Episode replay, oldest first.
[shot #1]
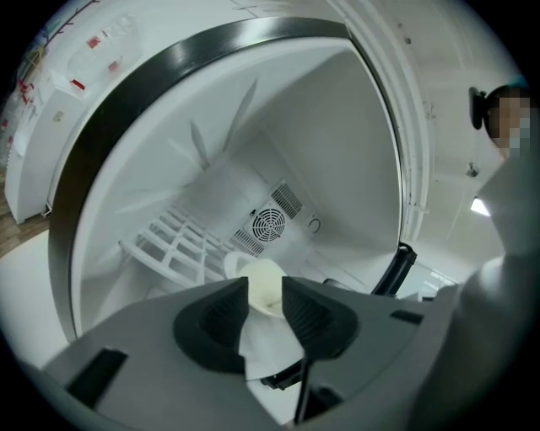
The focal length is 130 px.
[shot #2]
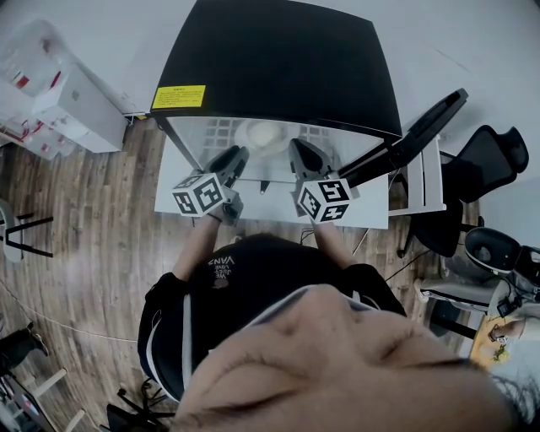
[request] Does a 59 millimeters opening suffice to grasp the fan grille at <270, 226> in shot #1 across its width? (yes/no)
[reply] No
